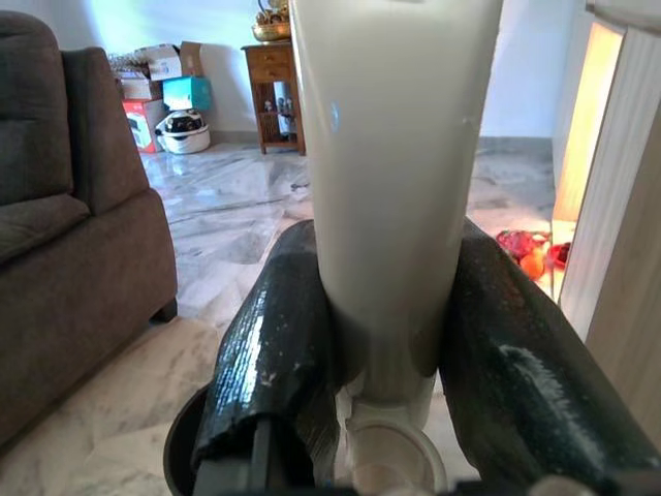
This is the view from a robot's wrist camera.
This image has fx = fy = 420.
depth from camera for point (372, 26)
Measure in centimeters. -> 8.0 cm.
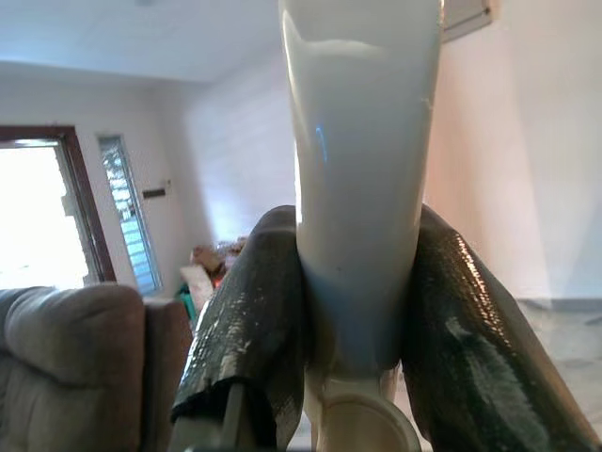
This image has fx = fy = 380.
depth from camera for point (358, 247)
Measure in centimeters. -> 6.1 cm.
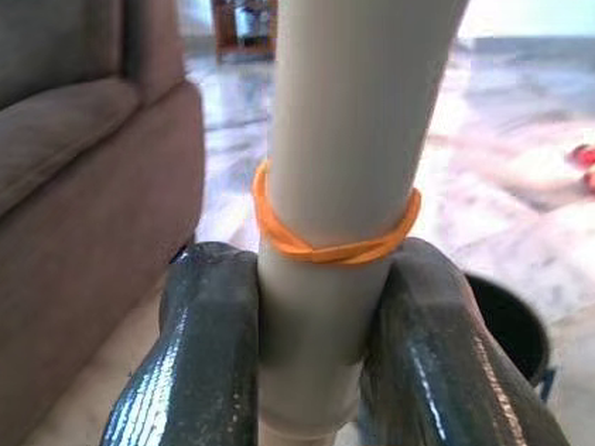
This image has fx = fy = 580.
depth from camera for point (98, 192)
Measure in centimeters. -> 96.3 cm.
